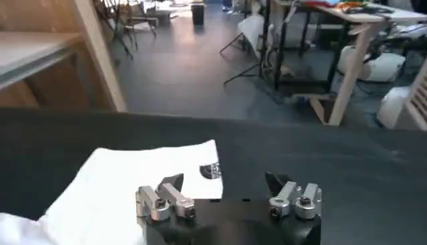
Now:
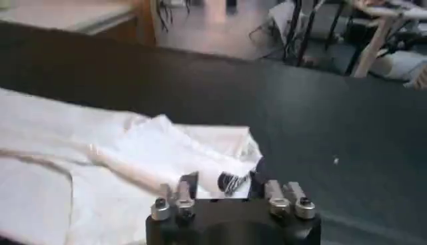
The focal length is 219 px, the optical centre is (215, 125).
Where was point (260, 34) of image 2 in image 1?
[232, 51]
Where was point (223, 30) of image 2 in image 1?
[193, 51]
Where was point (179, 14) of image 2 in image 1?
[145, 38]
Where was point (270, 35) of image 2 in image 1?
[242, 50]
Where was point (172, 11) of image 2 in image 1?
[136, 36]
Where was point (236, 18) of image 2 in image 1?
[205, 37]
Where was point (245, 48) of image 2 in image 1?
[218, 68]
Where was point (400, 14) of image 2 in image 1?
[386, 19]
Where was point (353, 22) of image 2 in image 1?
[322, 28]
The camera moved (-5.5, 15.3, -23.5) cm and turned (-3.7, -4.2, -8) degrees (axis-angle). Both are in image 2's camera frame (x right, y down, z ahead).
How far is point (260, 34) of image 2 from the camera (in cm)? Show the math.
In image 1: (232, 51)
Lens distortion: small
Corrected for the turn = (232, 51) rotated by (3.7, 4.2, 8) degrees = (260, 38)
Disparity in y = 38 − 34 = 4 px, too small to triangulate
Depth ≈ 339.6 cm
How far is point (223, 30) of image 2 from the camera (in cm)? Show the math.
In image 1: (193, 51)
Lens distortion: small
Corrected for the turn = (193, 51) rotated by (3.7, 4.2, 8) degrees = (220, 34)
Disparity in y = 34 − 30 = 4 px, too small to triangulate
Depth ≈ 349.2 cm
